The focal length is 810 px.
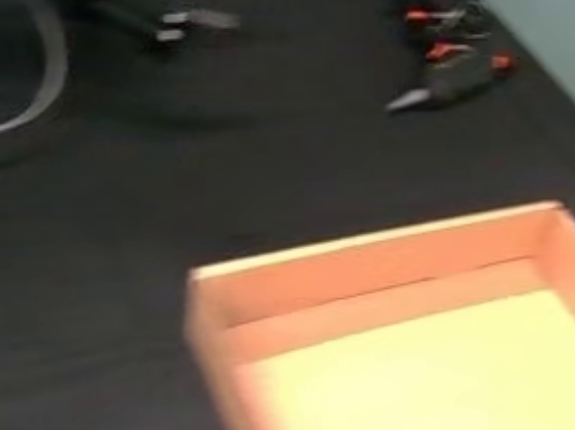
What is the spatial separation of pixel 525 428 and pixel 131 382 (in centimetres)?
18.0

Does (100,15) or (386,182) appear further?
(386,182)

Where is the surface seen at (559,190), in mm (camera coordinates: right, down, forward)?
(172, -15, 495)

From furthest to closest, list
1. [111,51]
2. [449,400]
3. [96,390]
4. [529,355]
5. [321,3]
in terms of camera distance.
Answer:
[321,3] > [111,51] > [529,355] > [449,400] > [96,390]

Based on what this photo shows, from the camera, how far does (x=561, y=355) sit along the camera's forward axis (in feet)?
1.308

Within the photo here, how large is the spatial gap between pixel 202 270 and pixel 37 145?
14.5 centimetres

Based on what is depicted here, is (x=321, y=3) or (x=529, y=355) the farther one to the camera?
(x=321, y=3)

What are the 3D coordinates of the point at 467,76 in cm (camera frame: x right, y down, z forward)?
(12.1, -9.2, 53.4)

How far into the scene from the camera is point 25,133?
0.441 metres

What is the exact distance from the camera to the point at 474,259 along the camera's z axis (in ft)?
1.387

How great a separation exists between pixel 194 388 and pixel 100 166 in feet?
0.474

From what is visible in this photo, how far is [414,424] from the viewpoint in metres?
0.355

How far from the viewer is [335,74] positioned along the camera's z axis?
537 mm

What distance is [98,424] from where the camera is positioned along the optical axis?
1.080ft

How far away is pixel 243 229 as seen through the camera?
1.386 feet

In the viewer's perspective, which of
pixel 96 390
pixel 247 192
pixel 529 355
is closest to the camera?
pixel 96 390

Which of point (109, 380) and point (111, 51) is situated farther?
point (111, 51)

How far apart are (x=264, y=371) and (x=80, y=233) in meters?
0.115

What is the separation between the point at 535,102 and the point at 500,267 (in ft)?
0.572

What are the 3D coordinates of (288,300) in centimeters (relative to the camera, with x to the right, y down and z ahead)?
(0.1, 4.1, 37.8)

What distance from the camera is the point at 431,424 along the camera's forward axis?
35.7cm

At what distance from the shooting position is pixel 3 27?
0.503 m

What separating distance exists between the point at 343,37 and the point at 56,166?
234 mm
